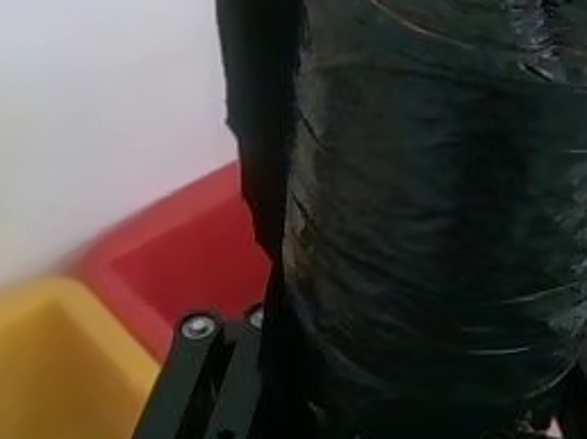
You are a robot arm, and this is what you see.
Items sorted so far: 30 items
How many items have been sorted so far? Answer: So far, 30 items have been sorted.
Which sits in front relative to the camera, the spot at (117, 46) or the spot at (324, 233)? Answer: spot at (324, 233)
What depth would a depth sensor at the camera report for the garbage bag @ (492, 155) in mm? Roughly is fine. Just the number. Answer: 90
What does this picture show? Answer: A large object covered in shiny black plastic is close to the camera by a black gripper, with a red bin and a yellow bin against a pale background.
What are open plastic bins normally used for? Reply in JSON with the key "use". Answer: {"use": "holding or sorting items"}
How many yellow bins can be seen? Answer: Just one
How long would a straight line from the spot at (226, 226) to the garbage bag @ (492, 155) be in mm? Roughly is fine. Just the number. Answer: 265
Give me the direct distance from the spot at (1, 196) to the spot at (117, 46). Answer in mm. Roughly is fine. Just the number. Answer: 57
